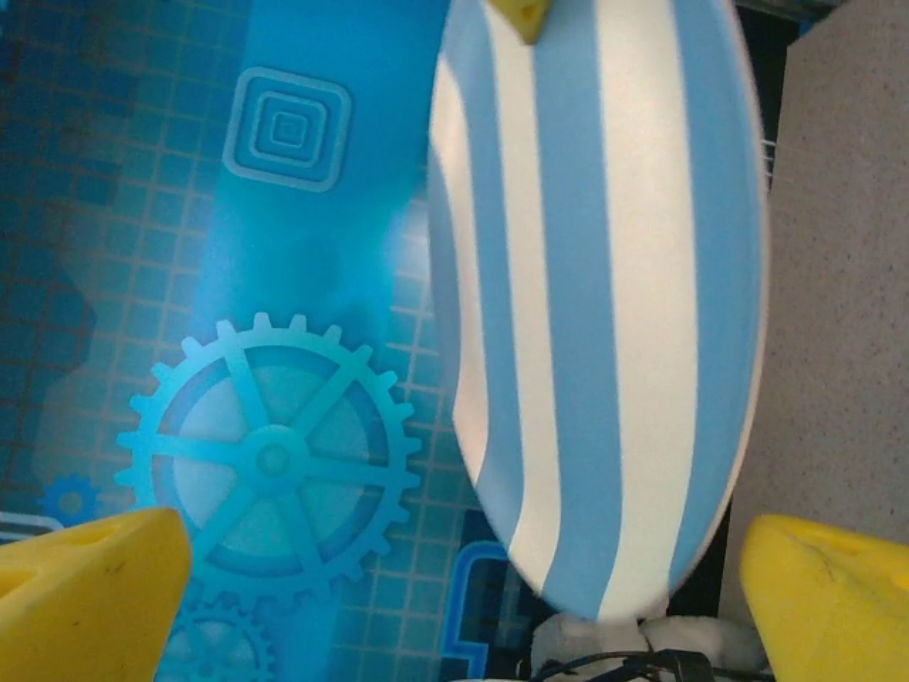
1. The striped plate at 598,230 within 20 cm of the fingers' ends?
Yep.
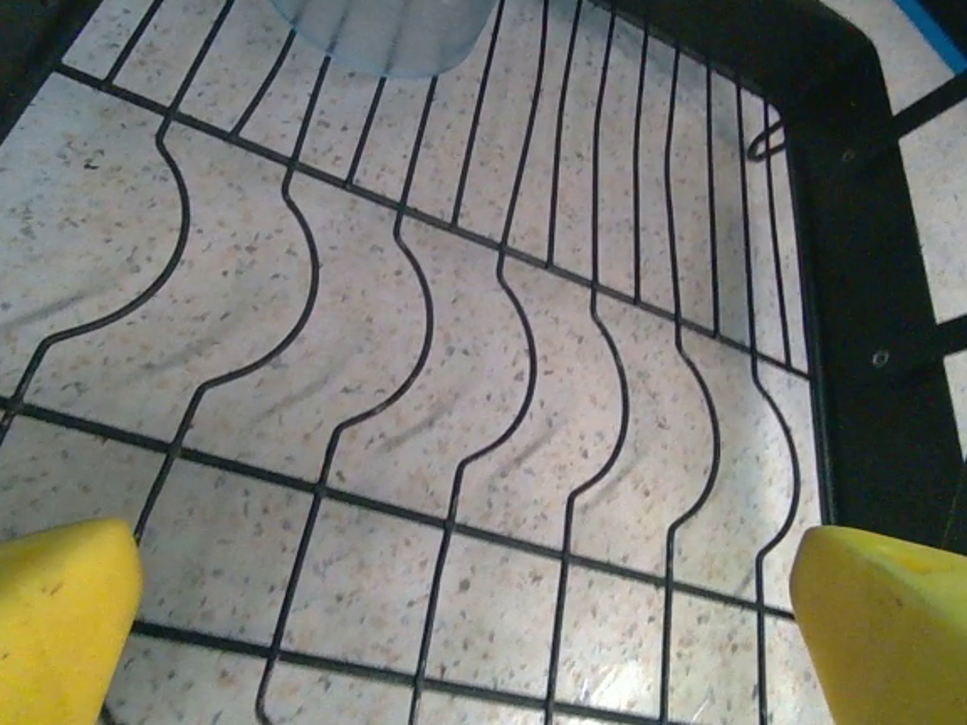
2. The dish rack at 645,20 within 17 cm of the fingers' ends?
Nope.
